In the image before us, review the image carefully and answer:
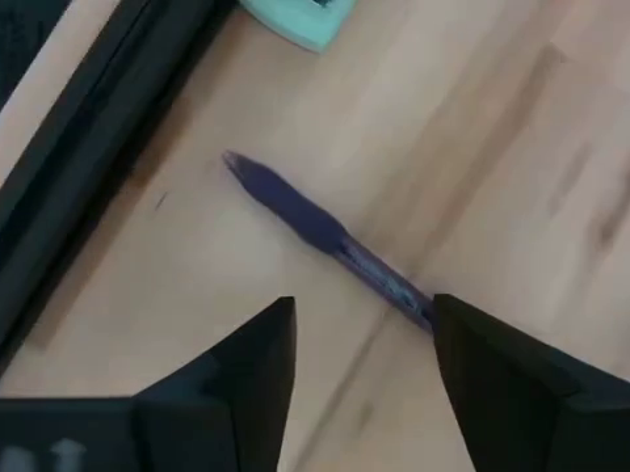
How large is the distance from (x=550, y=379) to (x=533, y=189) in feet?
0.27

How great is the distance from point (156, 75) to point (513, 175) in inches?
4.21

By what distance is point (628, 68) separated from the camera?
0.13 m

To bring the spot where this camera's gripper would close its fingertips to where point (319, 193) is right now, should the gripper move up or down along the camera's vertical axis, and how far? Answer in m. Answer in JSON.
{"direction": "up", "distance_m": 0.033}

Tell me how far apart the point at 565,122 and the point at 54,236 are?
152 mm

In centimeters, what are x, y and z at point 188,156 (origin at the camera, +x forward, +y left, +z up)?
(12.5, 3.7, 2.3)

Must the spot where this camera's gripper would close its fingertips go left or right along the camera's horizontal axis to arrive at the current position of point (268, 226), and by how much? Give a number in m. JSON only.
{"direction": "left", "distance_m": 0.026}

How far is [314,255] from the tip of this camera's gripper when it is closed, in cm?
2.5

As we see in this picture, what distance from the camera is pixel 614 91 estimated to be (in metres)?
0.13

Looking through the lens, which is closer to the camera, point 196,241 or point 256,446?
point 256,446

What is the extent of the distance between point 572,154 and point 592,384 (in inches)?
3.58

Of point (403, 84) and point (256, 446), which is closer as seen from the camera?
point (256, 446)

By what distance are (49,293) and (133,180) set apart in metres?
0.04

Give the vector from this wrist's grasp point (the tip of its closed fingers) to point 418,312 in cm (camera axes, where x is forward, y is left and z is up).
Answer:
(1.4, -1.8, -0.2)

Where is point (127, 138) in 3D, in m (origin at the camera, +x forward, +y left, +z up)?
(0.119, 0.052, 0.027)

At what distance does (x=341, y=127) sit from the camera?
0.13 m

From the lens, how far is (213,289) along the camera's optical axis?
0.411 feet

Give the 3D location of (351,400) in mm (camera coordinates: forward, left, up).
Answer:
(126, -11, -49)

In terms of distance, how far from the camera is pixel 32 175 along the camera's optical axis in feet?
0.36

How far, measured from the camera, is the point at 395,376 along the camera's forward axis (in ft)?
0.41

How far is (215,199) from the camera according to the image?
0.411 feet

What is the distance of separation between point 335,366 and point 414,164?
65 millimetres

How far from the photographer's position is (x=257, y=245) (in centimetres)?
12.5

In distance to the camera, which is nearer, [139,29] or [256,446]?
[256,446]

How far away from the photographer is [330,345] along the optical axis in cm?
12.6
